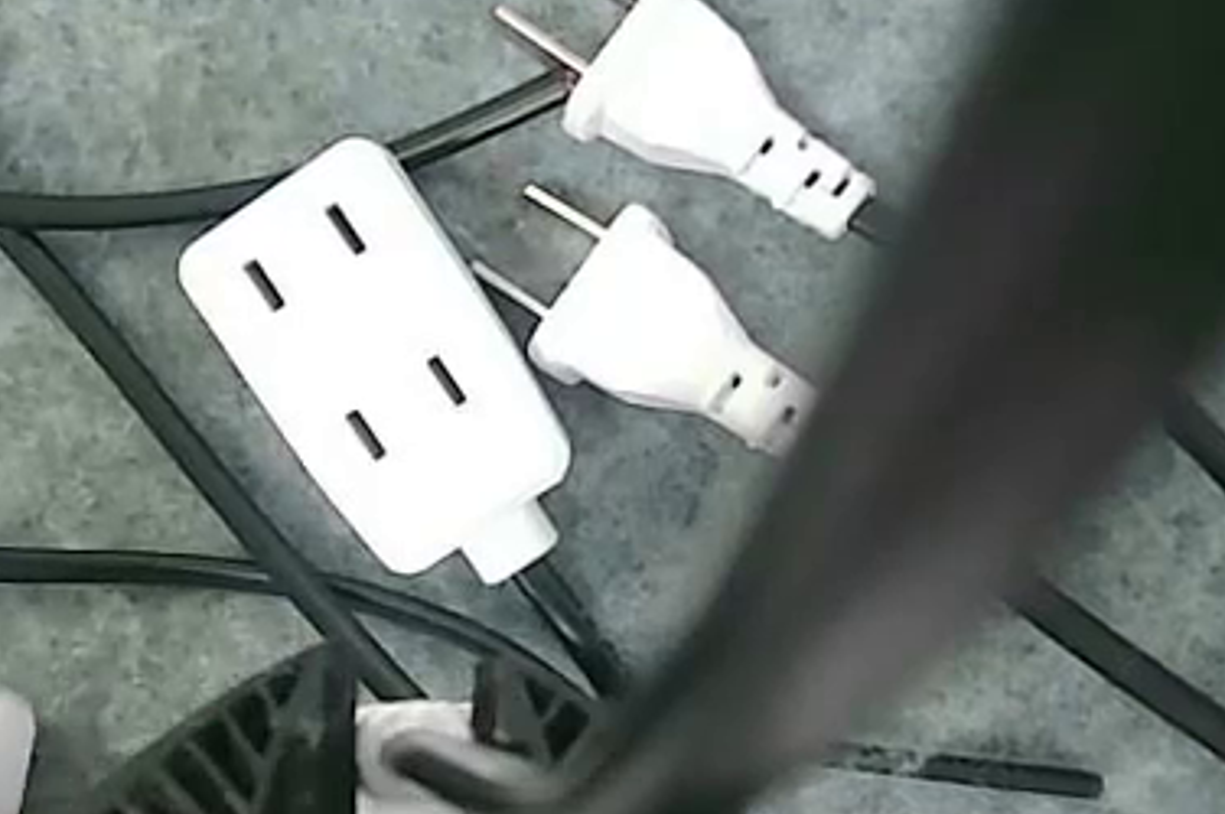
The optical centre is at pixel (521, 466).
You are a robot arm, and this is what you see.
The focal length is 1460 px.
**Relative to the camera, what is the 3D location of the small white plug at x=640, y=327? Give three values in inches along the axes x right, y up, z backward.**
(0.6, 0.7, -7.2)

